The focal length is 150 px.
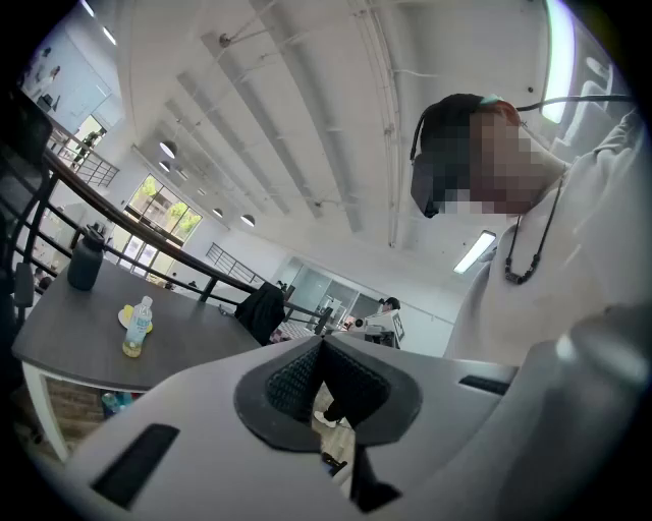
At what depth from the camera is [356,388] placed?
69 mm

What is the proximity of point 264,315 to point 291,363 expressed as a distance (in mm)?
1479

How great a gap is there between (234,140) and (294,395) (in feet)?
15.394

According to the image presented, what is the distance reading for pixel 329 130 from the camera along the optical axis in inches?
82.00

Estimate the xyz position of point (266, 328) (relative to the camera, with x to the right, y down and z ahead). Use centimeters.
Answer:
(-57.4, 66.1, 137.8)

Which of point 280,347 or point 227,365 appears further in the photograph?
point 280,347

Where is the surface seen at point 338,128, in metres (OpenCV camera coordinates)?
(0.212, -2.088, 1.988)

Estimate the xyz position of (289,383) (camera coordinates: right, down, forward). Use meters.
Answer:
(-0.018, 0.064, 0.066)

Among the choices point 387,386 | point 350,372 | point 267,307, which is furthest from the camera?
point 267,307

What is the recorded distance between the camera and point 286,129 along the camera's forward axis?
235.6 centimetres

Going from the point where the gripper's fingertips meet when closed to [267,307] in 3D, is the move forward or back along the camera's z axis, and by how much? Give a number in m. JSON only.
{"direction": "forward", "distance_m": 1.271}

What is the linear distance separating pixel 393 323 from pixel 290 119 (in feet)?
10.894

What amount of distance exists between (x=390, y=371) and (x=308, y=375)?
5.1 cm

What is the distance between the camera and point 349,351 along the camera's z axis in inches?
3.26

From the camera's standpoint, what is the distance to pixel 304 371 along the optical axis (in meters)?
0.078

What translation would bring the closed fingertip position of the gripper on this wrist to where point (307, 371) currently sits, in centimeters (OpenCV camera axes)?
(-1.9, 1.5, -2.8)

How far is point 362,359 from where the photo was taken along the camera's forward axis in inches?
2.87

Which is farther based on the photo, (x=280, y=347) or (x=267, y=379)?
(x=280, y=347)

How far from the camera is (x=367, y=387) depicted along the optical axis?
6.1cm

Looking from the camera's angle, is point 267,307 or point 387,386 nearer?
point 387,386

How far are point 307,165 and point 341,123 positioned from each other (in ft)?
4.190

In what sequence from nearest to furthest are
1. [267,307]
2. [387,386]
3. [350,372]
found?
1. [387,386]
2. [350,372]
3. [267,307]

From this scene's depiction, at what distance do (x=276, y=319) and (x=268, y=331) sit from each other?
0.146 m

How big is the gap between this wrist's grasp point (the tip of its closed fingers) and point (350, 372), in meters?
0.038

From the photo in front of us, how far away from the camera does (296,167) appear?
3.164 metres

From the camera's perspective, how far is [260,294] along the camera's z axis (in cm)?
135.7
